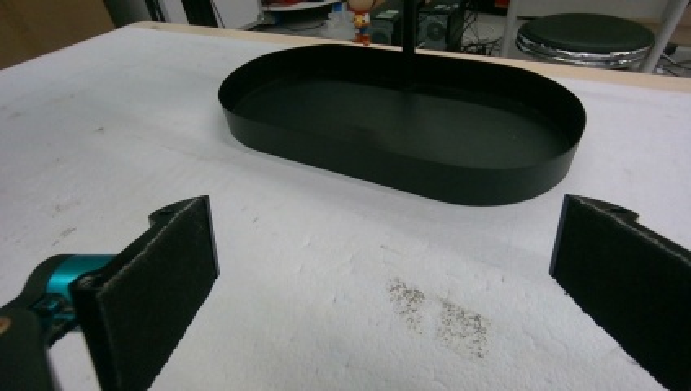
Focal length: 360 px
Query: Say which is nearer to the lens: the surface at (x=268, y=346) or the surface at (x=409, y=21). Answer in a sentence.
Result: Of the surface at (x=268, y=346) and the surface at (x=409, y=21), the one in front from the camera's view is the surface at (x=268, y=346).
Query: Can you measure the surface at (x=535, y=329) to the surface at (x=515, y=254)? Answer in a sentence.
Result: In the real scene, the surface at (x=535, y=329) and the surface at (x=515, y=254) are separated by 4 cm, point to point.
Query: Depth to the surface at (x=527, y=334), please. Answer in a sentence.
Result: The scene depth at the surface at (x=527, y=334) is 16 cm.
Query: Judge whether the surface at (x=282, y=123) lies more than 50 cm away from the camera.
Result: no
Query: depth of the surface at (x=515, y=254) relative to the surface at (x=554, y=329), how much more
Answer in a sentence.
Result: The distance from the camera to the surface at (x=515, y=254) minus the distance to the surface at (x=554, y=329) comes out to 3 cm.
Query: How far does the surface at (x=409, y=21) sit from the surface at (x=554, y=329)? Answer in a sentence.
Result: The distance separating the surface at (x=554, y=329) and the surface at (x=409, y=21) is roughly 26 cm.
Query: The surface at (x=535, y=329) is how far from the camera? Answer in a sentence.
Result: The camera is separated from the surface at (x=535, y=329) by 16 cm.
